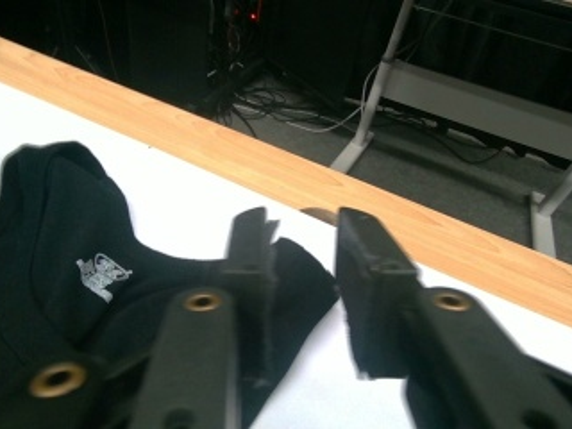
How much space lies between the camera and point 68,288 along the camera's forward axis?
0.200m

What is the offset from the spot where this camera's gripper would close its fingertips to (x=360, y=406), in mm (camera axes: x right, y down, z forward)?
(32, 88, 79)

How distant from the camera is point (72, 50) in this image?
126.9cm

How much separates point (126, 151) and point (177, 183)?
58 millimetres

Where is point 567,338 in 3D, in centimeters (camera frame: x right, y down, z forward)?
(17.6, 7.8, 24.9)

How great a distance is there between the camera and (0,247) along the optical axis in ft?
0.709

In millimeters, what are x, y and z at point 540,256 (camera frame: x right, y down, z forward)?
(215, 35, 336)

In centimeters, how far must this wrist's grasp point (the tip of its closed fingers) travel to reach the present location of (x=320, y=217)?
21.0

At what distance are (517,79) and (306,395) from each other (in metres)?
1.883

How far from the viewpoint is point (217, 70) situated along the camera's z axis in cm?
161.2

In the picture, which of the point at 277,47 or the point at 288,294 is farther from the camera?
the point at 277,47

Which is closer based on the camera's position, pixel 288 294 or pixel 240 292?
pixel 240 292

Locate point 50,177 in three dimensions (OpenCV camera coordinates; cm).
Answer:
(-15.0, -2.3, 24.0)

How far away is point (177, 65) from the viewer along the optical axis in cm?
146.2

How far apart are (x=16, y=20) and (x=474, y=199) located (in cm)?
172.7

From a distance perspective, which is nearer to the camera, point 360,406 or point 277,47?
point 360,406

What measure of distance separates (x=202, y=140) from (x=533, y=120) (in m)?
1.421

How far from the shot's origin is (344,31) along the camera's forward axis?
5.140 ft

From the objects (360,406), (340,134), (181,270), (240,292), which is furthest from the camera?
(340,134)

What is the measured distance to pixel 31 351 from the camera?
0.176 metres

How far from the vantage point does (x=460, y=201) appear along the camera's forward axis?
1.547m

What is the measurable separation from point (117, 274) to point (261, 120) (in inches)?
62.38

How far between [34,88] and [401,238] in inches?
15.34

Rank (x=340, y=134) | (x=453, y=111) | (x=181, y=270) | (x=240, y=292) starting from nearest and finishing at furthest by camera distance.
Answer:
(x=240, y=292) < (x=181, y=270) < (x=453, y=111) < (x=340, y=134)

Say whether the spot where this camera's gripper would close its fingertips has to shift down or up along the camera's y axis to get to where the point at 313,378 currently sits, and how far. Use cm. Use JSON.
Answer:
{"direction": "down", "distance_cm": 7.7}

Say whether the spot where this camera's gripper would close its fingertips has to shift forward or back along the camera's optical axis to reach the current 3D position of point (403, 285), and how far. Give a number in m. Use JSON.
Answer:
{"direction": "back", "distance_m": 0.037}

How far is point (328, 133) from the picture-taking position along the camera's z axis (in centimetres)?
175.8
